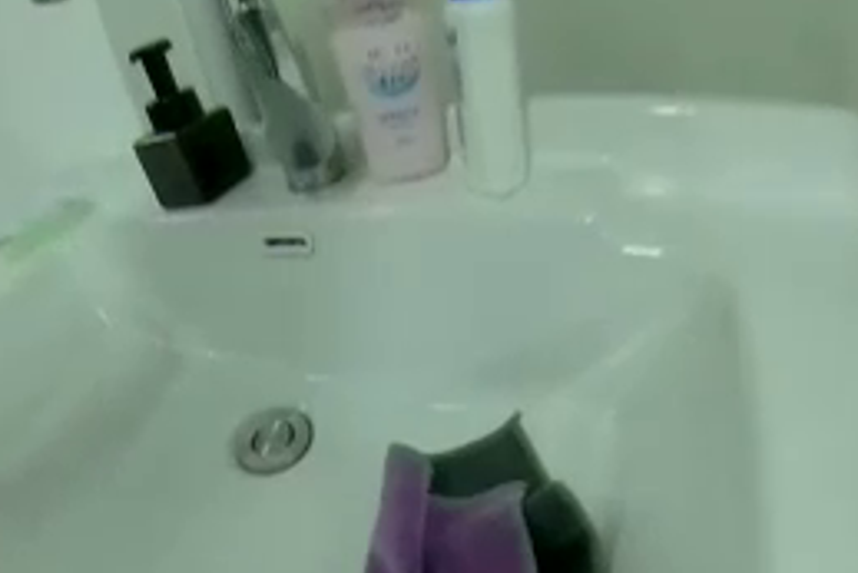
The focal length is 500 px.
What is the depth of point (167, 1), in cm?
49.1
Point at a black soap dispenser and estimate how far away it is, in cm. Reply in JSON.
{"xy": [190, 157], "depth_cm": 37.9}
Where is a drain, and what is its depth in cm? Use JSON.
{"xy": [269, 438], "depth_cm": 38.8}
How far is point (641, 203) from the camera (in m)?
0.294
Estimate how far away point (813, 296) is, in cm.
20.9
